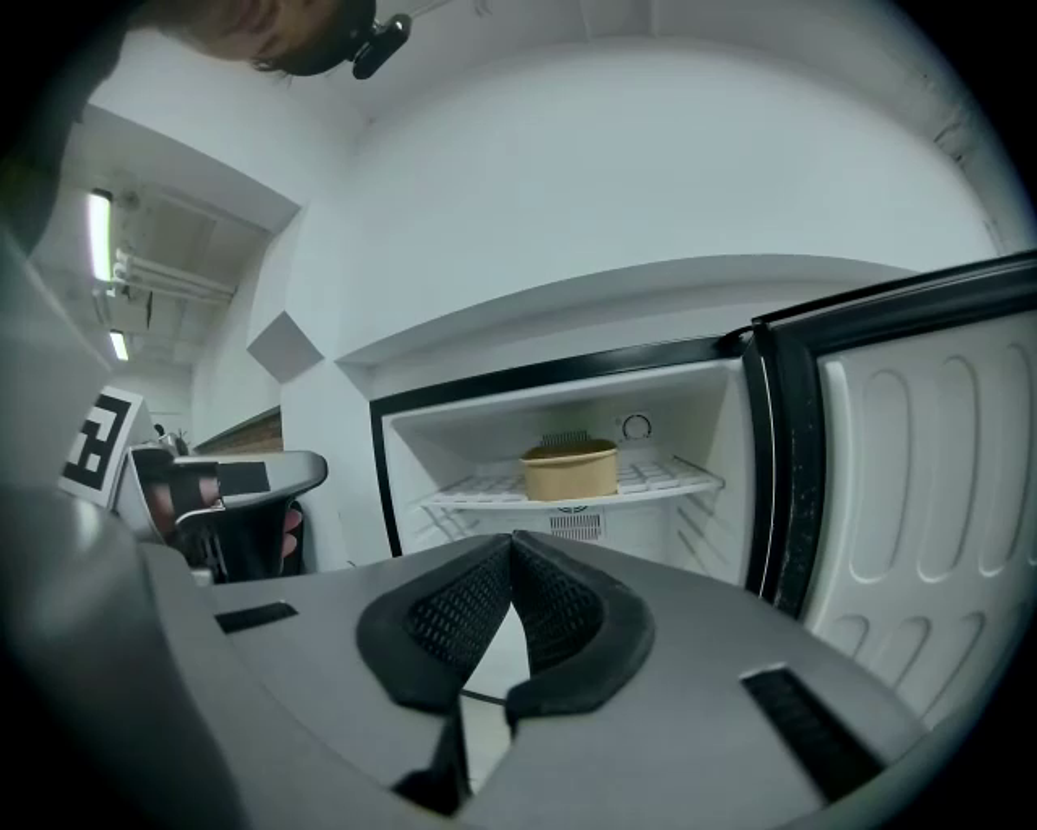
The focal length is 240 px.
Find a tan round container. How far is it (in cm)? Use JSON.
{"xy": [567, 472], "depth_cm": 24.2}
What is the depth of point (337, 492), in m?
0.658
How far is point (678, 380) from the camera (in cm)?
19.5
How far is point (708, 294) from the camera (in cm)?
51.2
